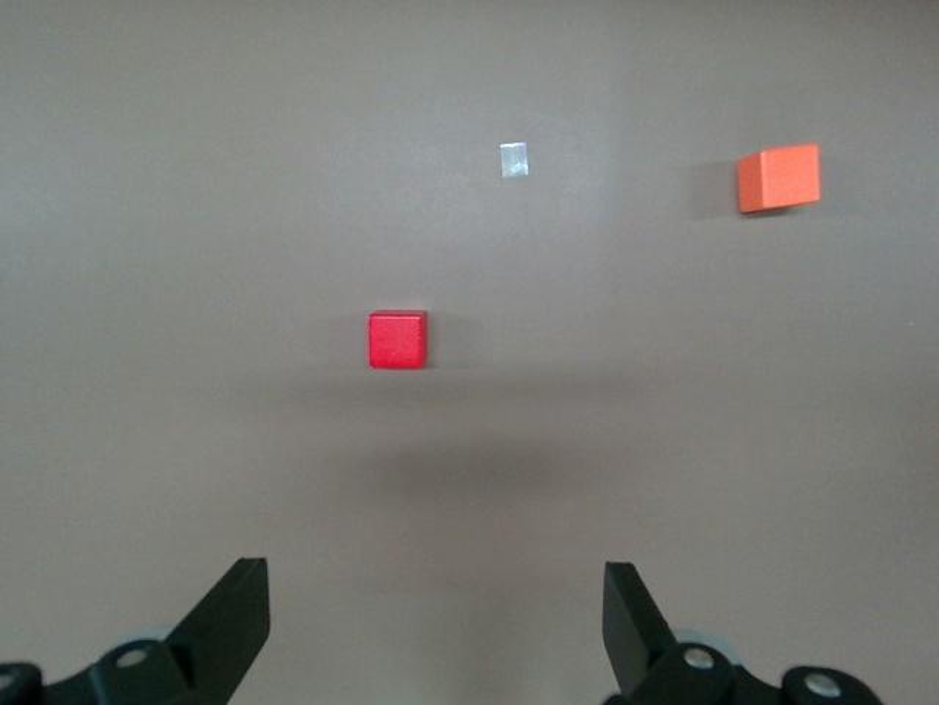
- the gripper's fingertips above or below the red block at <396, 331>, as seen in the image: below
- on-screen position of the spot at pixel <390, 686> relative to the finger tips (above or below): below
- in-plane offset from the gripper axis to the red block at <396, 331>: 0.060 m to the left, 0.056 m up
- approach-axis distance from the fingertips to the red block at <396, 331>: 0.357 m
